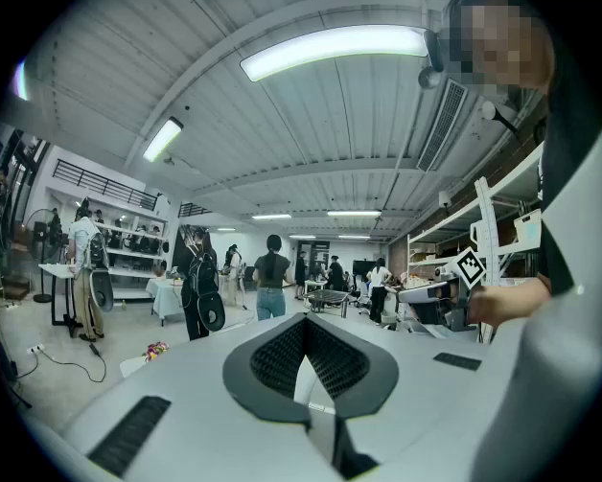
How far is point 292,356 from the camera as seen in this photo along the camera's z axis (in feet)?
0.271

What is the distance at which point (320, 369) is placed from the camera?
0.266ft

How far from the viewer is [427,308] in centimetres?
24.5

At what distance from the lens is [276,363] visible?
6.9 cm

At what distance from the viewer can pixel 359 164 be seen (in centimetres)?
206.1

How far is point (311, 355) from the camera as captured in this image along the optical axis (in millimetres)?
91

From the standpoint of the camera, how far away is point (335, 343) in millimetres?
71

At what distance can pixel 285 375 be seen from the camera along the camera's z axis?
7.2 centimetres

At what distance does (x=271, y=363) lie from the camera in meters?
0.066
